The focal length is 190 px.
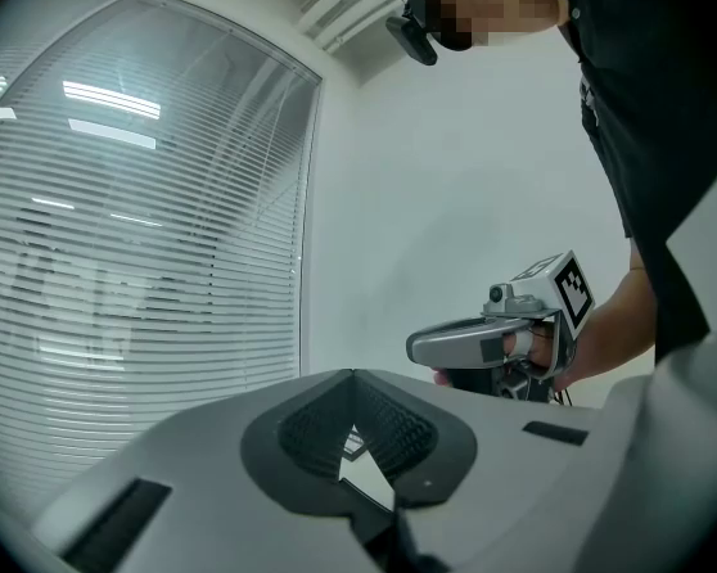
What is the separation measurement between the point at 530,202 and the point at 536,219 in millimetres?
51

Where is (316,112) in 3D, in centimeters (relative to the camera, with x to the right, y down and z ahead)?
(-17.8, -73.0, 62.8)

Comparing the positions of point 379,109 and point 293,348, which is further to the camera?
point 379,109

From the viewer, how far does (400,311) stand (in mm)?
579

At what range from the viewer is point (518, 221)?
1.347ft

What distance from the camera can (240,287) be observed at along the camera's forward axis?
0.462 meters

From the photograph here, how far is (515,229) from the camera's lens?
415mm

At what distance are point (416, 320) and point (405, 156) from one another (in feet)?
1.931

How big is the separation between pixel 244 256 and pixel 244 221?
98mm

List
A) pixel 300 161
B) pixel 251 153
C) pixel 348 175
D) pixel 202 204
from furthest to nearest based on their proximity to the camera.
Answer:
1. pixel 348 175
2. pixel 300 161
3. pixel 251 153
4. pixel 202 204

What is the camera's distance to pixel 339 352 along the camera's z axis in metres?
0.602

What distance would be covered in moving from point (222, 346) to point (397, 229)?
60.8 cm

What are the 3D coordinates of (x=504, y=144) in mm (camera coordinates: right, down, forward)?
(452, -431, 423)

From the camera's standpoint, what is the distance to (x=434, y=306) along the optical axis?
1.714 ft

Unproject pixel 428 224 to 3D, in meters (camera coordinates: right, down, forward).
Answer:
(0.216, -0.190, 0.557)

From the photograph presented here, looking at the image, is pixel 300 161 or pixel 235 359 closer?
pixel 235 359

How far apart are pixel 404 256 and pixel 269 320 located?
44.2cm

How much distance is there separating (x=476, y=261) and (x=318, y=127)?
76.4cm

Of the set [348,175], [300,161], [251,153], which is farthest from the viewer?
[348,175]

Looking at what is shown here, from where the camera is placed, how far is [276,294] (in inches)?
20.94

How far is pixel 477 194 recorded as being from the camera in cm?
47.5

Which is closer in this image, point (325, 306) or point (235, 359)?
point (235, 359)

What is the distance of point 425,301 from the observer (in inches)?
21.23
